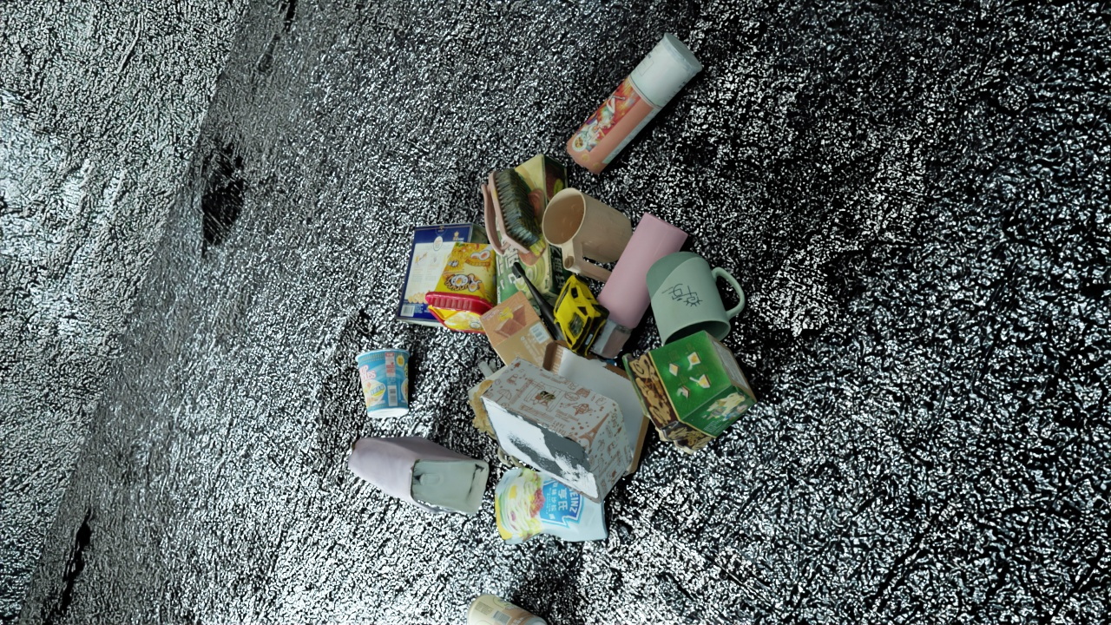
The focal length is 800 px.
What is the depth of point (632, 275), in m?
1.030
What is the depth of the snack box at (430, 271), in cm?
142.2
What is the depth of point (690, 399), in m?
0.892
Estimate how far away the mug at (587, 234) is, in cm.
112.4
